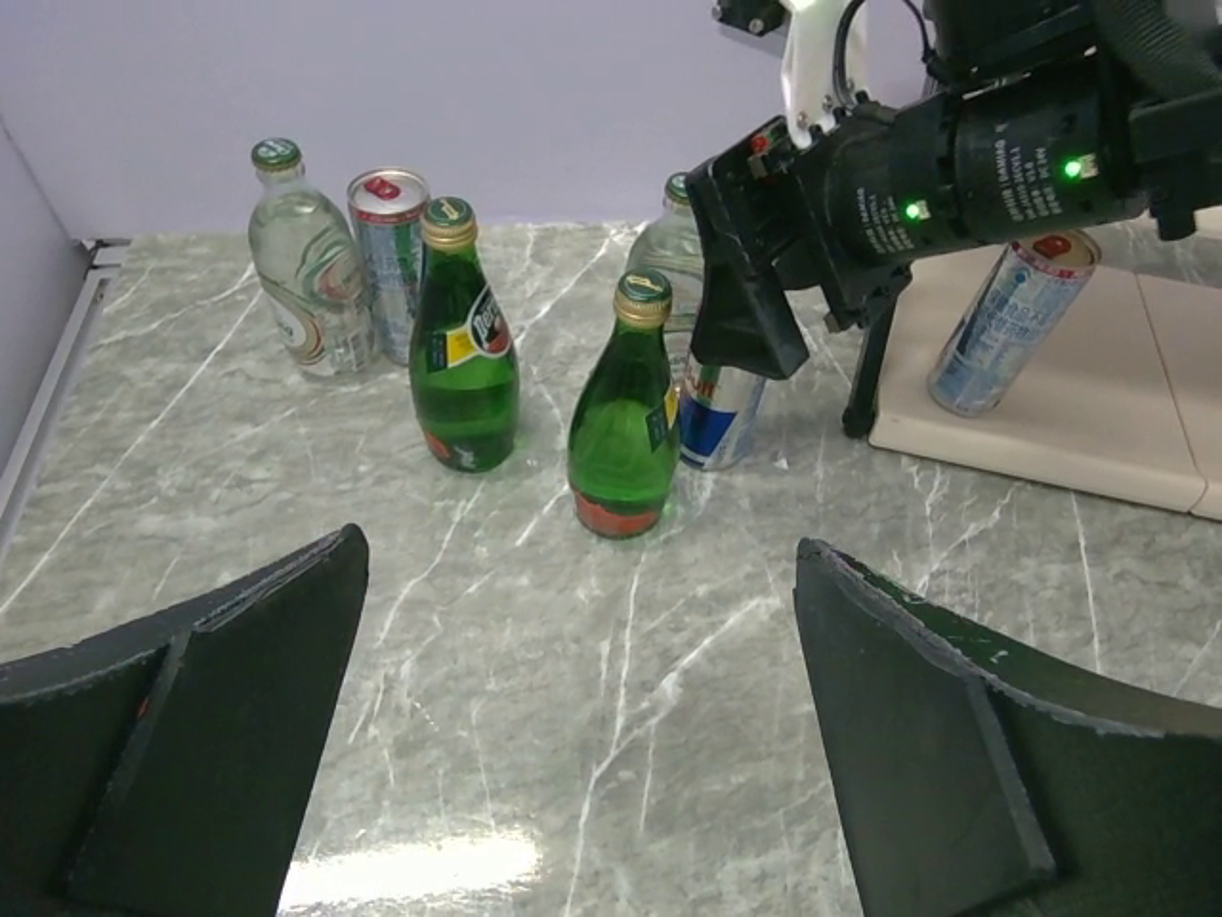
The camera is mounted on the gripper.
Determine whether the silver-and-blue can at column 718, row 402 or the green bottle at column 625, row 430 is closer to the camera. Reply in plain English.
The green bottle is closest.

Taking depth into account, what's the distance between the green bottle at column 625, row 430 and the silver-and-blue can at column 718, row 402, in centimetres? Reply in plain English.
My estimate is 9.0cm.

Tell me how wide the green bottle at column 625, row 430 is. Use centimetres. Reply in plain English.
Best guess: 5.3cm.

